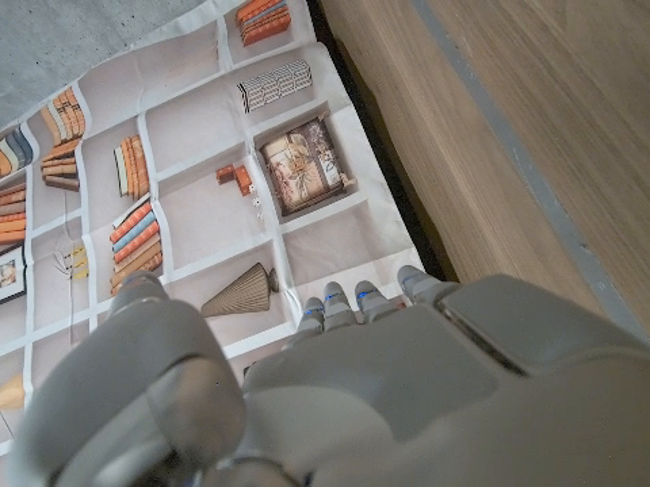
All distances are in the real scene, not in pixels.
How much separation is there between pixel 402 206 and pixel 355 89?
0.239m

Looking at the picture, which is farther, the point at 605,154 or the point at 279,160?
the point at 279,160

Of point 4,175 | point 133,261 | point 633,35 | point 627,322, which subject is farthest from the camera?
point 4,175

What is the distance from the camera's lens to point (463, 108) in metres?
0.309

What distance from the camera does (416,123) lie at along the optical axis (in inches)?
16.48

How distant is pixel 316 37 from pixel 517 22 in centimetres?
50.3

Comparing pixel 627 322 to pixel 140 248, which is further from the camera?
pixel 140 248

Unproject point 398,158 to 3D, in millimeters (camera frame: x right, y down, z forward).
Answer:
(119, -129, 532)

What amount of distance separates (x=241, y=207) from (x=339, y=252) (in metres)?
0.191

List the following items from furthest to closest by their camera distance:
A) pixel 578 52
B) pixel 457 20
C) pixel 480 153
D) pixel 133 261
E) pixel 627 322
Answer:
pixel 133 261 > pixel 480 153 > pixel 457 20 > pixel 627 322 > pixel 578 52

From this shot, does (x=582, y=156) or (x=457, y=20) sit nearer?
(x=582, y=156)

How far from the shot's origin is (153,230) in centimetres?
52.8

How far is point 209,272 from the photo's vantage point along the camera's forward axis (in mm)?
489

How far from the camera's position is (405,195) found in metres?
0.551

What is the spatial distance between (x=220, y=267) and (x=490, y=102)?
0.408 meters

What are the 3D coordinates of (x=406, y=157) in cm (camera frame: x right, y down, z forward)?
(12.2, -12.0, 49.0)

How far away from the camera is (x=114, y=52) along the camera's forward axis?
820 millimetres

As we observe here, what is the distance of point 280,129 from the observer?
21.17 inches

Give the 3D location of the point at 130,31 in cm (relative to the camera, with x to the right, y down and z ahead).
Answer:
(-54.5, -54.3, 79.8)

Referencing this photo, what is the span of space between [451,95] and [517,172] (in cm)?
10.3

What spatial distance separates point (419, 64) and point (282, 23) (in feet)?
1.326

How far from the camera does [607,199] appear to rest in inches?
7.97

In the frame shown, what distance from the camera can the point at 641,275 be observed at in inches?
7.81
